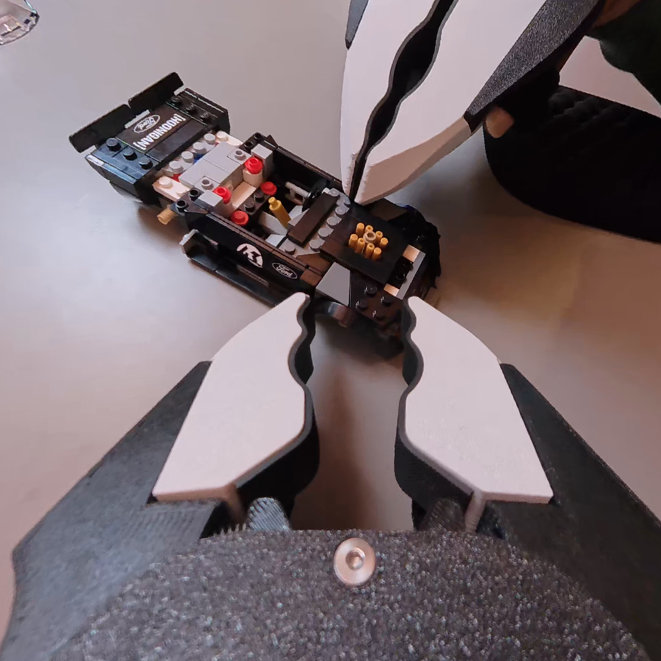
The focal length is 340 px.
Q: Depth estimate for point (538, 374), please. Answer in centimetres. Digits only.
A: 17.2
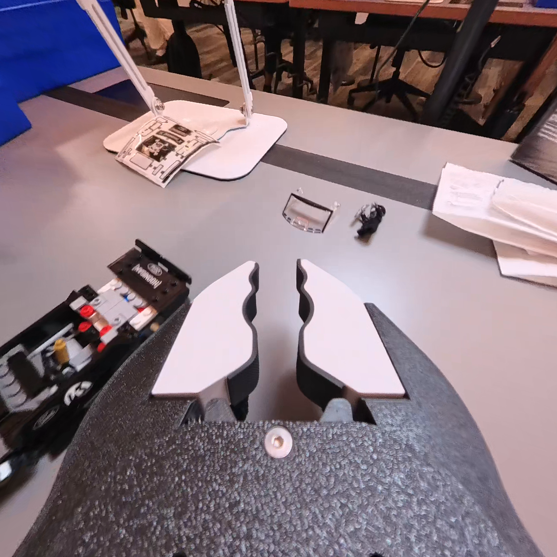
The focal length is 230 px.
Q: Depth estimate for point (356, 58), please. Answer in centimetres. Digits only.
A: 268.3
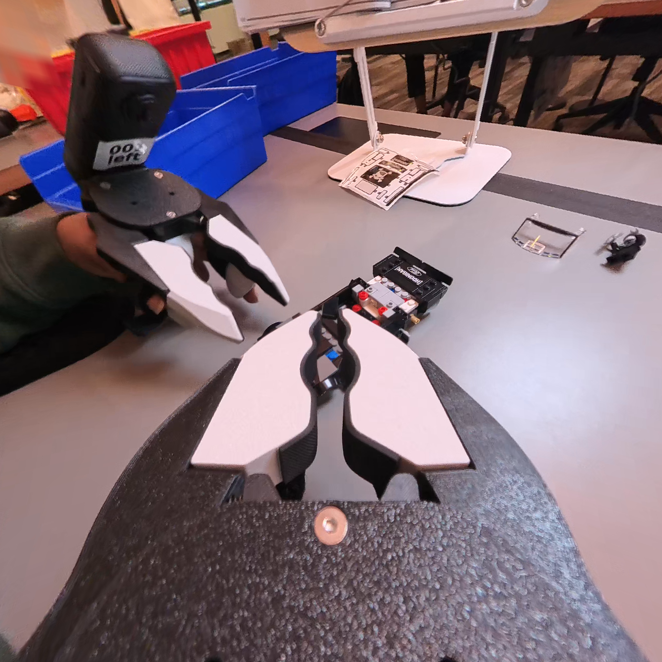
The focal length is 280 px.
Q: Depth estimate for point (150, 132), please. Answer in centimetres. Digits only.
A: 18.7
